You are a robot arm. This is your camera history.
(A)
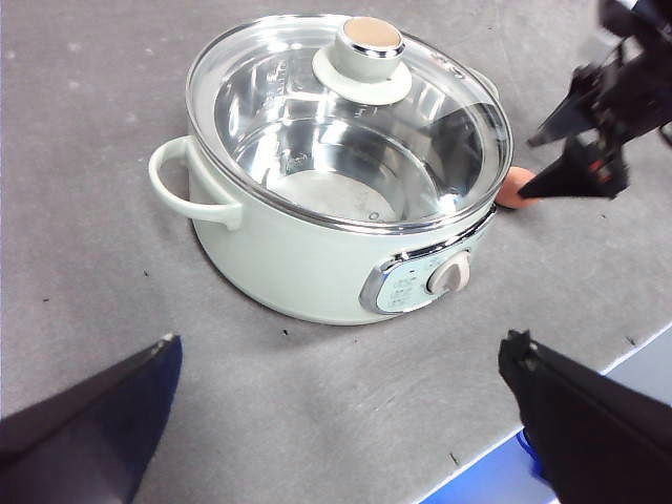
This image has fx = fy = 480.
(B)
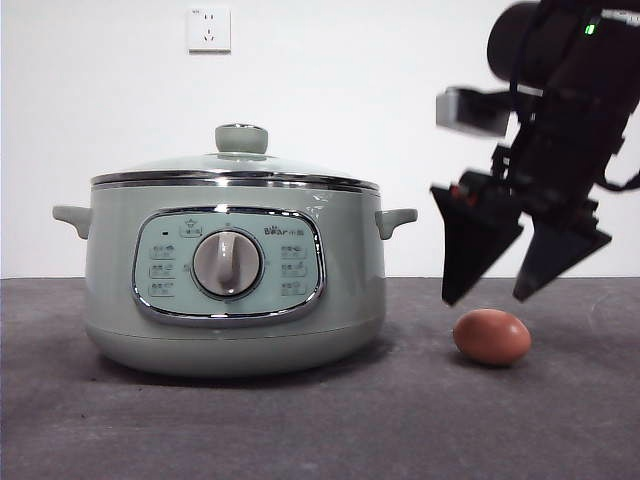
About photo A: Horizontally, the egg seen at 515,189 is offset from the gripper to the right.
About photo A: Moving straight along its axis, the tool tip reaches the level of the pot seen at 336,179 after 14.2 inches.
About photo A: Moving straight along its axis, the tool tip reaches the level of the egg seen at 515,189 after 14.4 inches.
